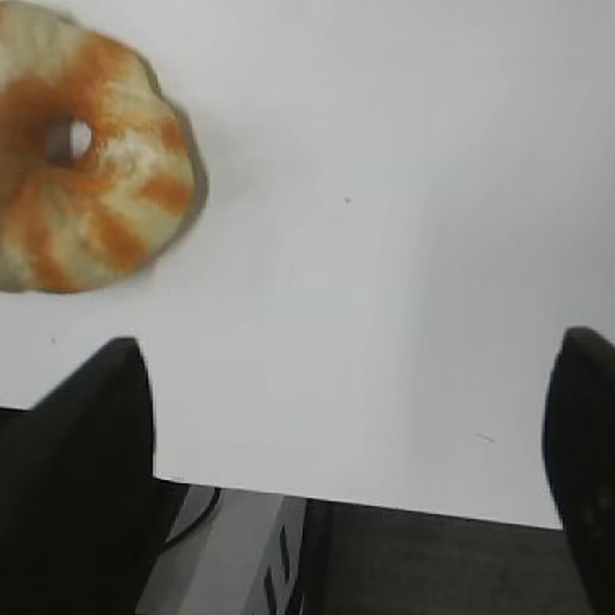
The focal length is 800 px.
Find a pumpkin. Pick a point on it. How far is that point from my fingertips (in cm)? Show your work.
Where the fingertips would meet: pixel (352, 399), depth: about 12.1 cm
Pumpkin: pixel (34, 148), depth: about 28.4 cm
Forward = object depth - fingertip depth = 28.4 - 12.1 = 16.3 cm
Right of the fingertips: about -11.4 cm
Down from the fingertips: about -5.5 cm
Straight-line distance = sqrt(forward^2 + right^2 + down^2) = sqrt(16.3^2 + (-11.4)^2 + (-5.5)^2) = 20.6 cm
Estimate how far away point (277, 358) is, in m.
0.319
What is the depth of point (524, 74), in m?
0.293
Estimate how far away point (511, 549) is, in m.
1.165
